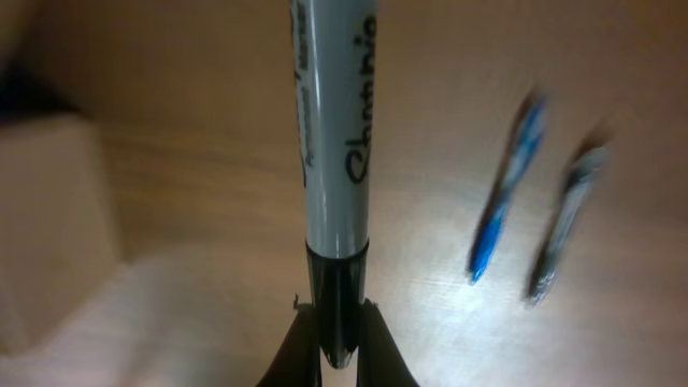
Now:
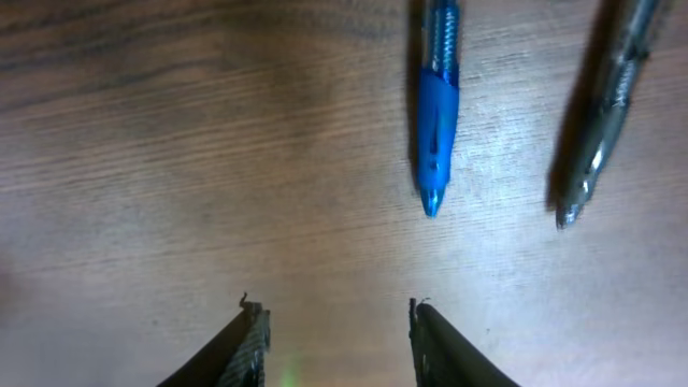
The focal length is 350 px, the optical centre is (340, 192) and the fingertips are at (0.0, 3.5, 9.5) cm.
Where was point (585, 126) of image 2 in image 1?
[543, 259]
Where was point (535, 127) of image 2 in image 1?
[521, 256]
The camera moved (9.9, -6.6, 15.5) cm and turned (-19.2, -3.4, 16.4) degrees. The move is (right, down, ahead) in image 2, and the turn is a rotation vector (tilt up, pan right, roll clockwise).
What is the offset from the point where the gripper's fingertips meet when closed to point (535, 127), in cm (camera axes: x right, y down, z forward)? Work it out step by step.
In image 1: (521, 256)
Lens distortion: small
With the camera's turn undone = (521, 256) rotated by (19.2, 3.4, -16.4) degrees = (546, 79)
Disparity in y = 79 - 127 = -48 px
Pixels from centre = 79 - 192 = -113 px
Depth = (focal length × move down - pixels from centre × move ahead) / disparity = (350 × (-6.6) - (-113) × 15.5) / (-48) = (-2310 - (-1751.5)) / (-48) = -558.5 / (-48) = 11.6 cm
Right of the camera = (x - centre x) × depth / focal length = (535 - 340) × 11.6 / 350 = 6.5 cm
Down from the camera = (y - centre y) × depth / focal length = (127 - 192) × 11.6 / 350 = -2.2 cm
Offset = (right, down, depth) - fingertips = (6.5, -2.2, 11.6) - (0.0, 3.5, 9.5) = (6.5, -5.7, 2.1) cm
Between the fingers? no
